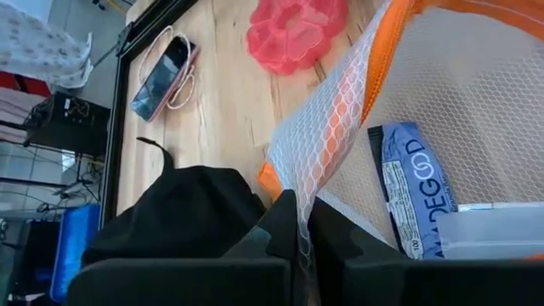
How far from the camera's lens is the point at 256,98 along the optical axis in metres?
0.346

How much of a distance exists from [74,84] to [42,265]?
2.264 meters

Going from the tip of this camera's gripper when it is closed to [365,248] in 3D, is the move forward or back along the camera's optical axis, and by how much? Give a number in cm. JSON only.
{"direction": "back", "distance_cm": 4.7}

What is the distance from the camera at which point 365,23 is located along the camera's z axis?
0.903 ft

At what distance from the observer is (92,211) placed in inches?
52.45

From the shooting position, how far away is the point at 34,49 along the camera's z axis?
2.994 meters

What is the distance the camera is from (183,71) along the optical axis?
442 millimetres

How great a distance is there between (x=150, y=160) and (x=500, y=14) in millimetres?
470

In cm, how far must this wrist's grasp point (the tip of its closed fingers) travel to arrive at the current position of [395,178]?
13.3

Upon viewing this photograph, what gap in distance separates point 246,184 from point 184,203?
6.8 centimetres

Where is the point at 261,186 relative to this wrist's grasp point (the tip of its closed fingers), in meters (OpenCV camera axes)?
(-0.024, 0.016, 0.196)

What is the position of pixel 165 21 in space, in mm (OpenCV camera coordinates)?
(-211, -259, 529)

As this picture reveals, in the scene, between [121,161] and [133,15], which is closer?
[121,161]

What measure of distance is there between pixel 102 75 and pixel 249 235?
3.785 m

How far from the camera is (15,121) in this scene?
2.404 meters

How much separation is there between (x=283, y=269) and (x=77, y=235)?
166.4 cm

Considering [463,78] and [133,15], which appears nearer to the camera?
[463,78]

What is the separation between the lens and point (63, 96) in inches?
80.64

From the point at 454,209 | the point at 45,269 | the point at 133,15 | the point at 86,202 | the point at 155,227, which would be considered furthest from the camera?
the point at 86,202

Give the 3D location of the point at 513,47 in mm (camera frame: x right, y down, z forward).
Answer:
(175, -79, 198)

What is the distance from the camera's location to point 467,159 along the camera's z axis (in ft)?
0.652

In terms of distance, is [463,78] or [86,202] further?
[86,202]

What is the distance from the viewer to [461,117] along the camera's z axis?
0.680 feet

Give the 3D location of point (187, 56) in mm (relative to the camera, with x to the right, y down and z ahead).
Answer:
(-141, -160, 445)

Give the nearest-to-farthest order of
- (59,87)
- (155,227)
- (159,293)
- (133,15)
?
(159,293) → (155,227) → (133,15) → (59,87)

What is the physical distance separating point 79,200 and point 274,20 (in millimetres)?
2995

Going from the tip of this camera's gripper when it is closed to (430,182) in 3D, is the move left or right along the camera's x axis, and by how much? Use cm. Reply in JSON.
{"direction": "right", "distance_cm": 10.3}
